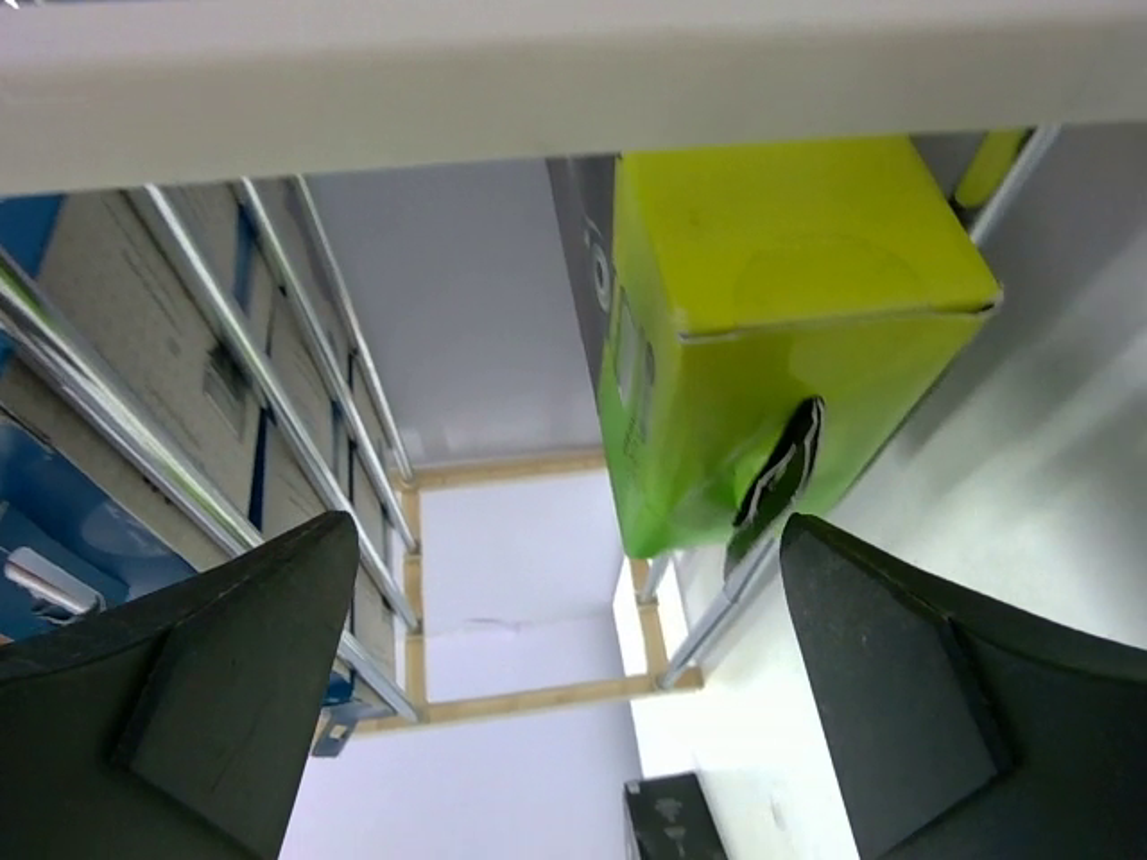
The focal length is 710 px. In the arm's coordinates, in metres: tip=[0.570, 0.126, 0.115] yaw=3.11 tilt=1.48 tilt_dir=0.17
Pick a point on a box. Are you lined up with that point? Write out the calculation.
Box: at (750, 278)
Going straight down, the gripper lands at: (649, 508)
Error right in the image ≈ -0.014 m, ignoring height (the point only appears right of the landing spot because of the viewpoint)
Error up in the image ≈ 0.058 m
Image right, in the arm's axes = (cos(yaw), sin(yaw)) = (cos(3.11), sin(3.11)) = (-1.000, 0.032)
Image up, in the arm's axes = (-sin(yaw), cos(yaw)) = (-0.032, -1.000)
Move = error right × image right + error up × image up = -0.014 × (-1.000, 0.032) + 0.058 × (-0.032, -1.000) = (0.012, -0.058) m
Goal = tip + move = (0.570, 0.126) + (0.012, -0.058) = (0.582, 0.068) m
Distance to move = √(0.012² + (-0.058)²) = 0.059 m
Lined up (within 0.02 m)? 0.059 ≥ 0.02, so no
